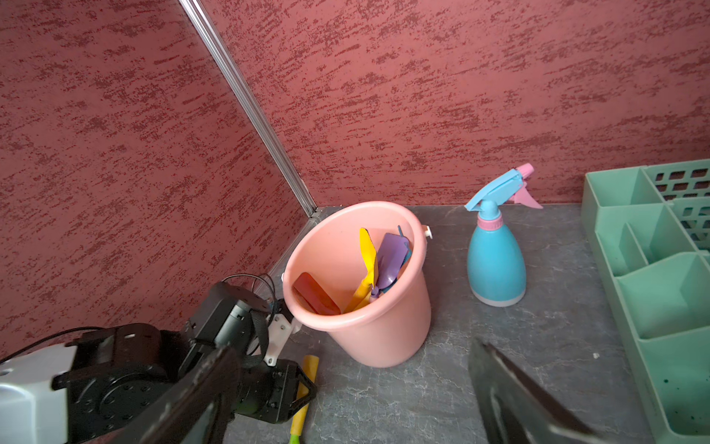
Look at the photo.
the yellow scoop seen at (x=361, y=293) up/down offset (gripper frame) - down 21.6 centimeters
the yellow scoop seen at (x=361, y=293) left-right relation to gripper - right
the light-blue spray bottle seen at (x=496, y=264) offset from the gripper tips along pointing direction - 23.1 centimeters
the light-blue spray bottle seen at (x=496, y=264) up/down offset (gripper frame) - down 12.8 centimeters
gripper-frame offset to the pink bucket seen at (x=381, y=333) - right 3.7 centimeters; down 17.5 centimeters; forward 15.7 centimeters
